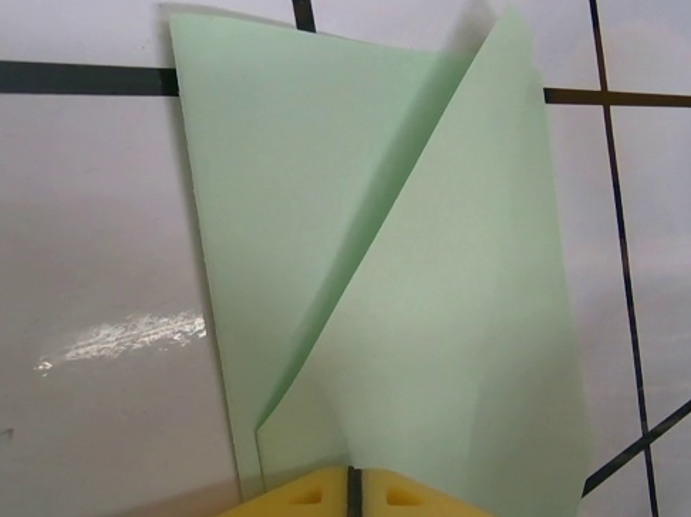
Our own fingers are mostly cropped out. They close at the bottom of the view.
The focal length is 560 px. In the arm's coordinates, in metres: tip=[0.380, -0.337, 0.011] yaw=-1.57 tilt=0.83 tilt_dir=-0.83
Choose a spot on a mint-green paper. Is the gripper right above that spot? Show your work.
Mint-green paper: pixel (376, 276)
Where the gripper would land: (338, 491)
Offset right in the image ≈ 0.007 m
Offset up in the image ≈ 0.038 m
Image right, in the arm's axes = (cos(yaw), sin(yaw)) = (cos(-1.57), sin(-1.57)) = (0.001, -1.000)
Image up, in the arm's axes = (-sin(yaw), cos(yaw)) = (1.000, 0.001)
Move = offset right × image right + offset up × image up = 0.007 × (0.001, -1.000) + 0.038 × (1.000, 0.001) = (0.038, -0.007) m
Target = tip + move = (0.380, -0.337) + (0.038, -0.007) = (0.418, -0.344) m
Distance to move = √(0.038² + (-0.007)²) = 0.039 m
Lined up (within 0.02 m)? 0.039 ≥ 0.02, so no
